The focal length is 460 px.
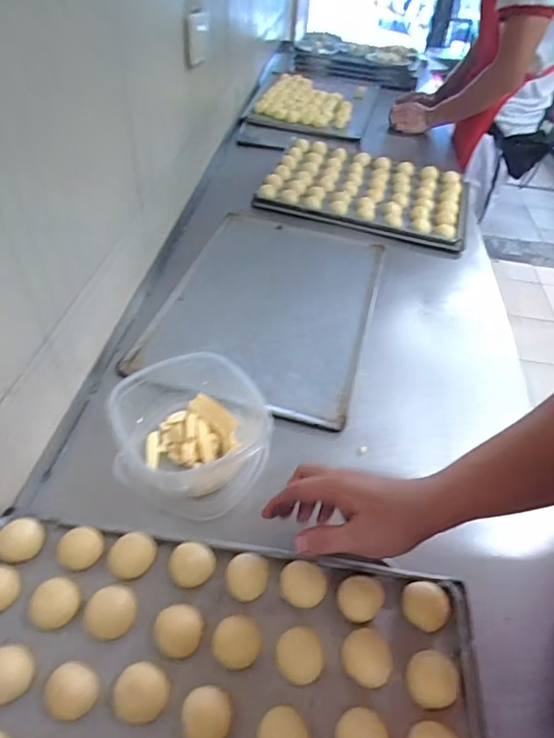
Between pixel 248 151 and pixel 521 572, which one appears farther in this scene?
pixel 248 151

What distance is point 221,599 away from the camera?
414 mm

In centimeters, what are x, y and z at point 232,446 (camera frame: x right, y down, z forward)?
(-5.3, 9.3, 54.8)

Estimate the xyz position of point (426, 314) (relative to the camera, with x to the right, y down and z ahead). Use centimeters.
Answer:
(25.9, -9.5, 79.7)

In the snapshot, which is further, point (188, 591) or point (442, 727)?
point (188, 591)

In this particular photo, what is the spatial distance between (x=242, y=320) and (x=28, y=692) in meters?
0.526

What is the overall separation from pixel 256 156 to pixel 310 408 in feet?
2.783

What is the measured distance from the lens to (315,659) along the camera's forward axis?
1.260 ft

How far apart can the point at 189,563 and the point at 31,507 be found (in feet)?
0.655

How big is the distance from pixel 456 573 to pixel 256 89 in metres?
1.581

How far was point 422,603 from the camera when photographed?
1.363 feet

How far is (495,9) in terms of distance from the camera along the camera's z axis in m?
1.130

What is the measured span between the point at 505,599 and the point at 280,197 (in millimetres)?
866

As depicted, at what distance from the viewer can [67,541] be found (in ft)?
1.409

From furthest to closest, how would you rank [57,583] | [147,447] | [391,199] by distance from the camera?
1. [391,199]
2. [147,447]
3. [57,583]

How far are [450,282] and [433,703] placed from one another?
2.248 feet

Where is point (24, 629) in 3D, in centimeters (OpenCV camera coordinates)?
(-21.8, 22.6, 39.7)

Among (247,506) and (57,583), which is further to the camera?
(247,506)

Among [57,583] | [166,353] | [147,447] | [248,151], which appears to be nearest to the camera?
[57,583]

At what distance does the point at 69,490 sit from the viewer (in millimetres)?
527

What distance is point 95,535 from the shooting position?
1.433ft

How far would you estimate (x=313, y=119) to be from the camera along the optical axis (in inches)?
54.29

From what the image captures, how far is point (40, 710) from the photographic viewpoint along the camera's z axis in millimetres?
355
